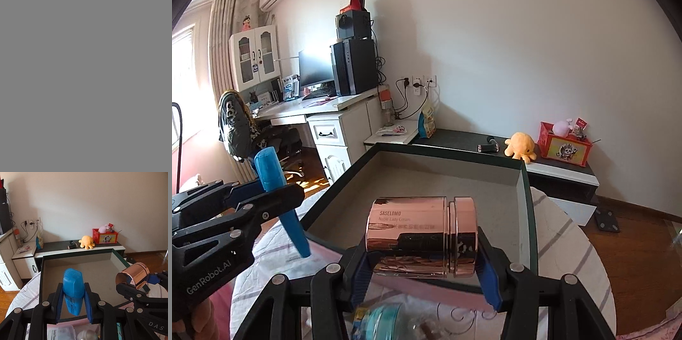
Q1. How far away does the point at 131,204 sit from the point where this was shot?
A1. The camera is 129.5 cm from the point at 131,204.

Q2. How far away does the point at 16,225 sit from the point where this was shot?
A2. The camera is 101.2 cm from the point at 16,225.

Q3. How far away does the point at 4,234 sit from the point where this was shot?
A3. The camera is 73.2 cm from the point at 4,234.

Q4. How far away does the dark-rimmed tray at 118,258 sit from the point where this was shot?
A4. The camera is 34.7 cm from the dark-rimmed tray at 118,258.

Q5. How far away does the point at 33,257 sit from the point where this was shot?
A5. The camera is 94.5 cm from the point at 33,257.

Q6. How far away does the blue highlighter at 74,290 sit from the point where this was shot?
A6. The camera is 9.0 cm from the blue highlighter at 74,290.

